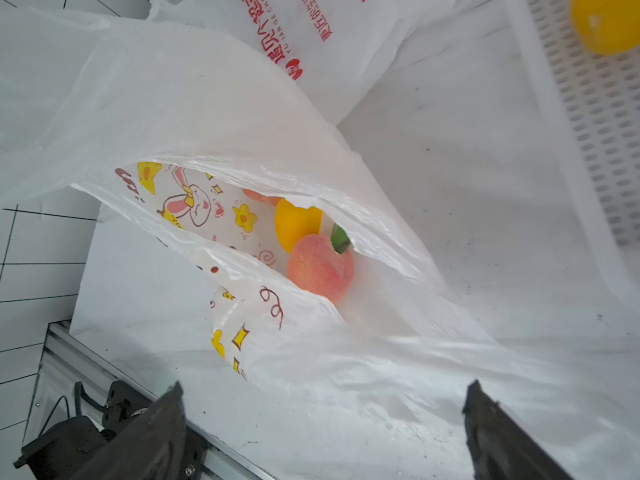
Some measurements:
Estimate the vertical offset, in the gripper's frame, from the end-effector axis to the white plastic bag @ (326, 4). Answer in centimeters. 14.4 centimeters up
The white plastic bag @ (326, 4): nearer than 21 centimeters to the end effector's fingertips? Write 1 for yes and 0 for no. 0
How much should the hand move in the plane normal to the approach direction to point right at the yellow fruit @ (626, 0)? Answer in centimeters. 23.6 centimeters to the right, 12.5 centimeters up
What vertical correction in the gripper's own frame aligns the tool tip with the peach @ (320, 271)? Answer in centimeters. 9.3 centimeters down
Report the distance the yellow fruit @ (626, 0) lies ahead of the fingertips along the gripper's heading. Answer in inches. About 9.3 inches
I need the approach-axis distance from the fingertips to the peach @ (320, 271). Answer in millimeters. About 207 millimeters
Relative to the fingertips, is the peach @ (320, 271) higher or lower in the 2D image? Higher
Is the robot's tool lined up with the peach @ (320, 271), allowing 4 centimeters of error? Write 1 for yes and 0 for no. 0
